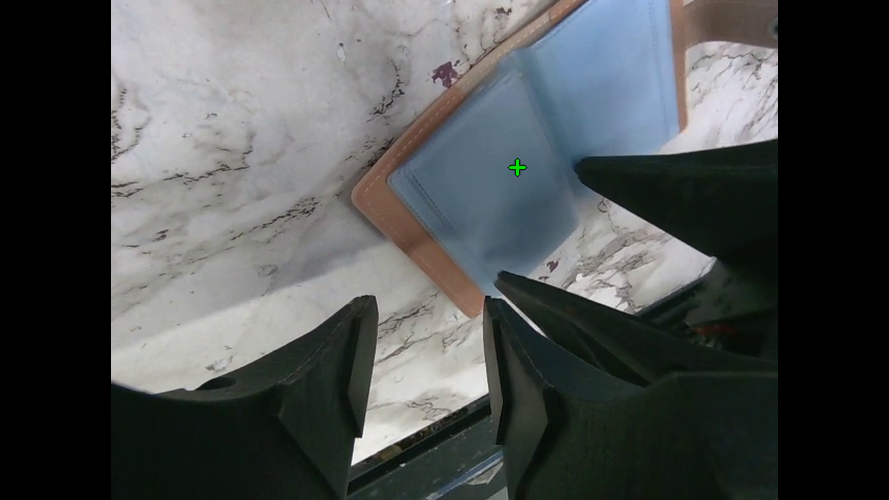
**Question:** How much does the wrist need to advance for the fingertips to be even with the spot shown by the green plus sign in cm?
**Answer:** About 5.9 cm.

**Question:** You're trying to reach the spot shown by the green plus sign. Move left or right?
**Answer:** Right, that's it.

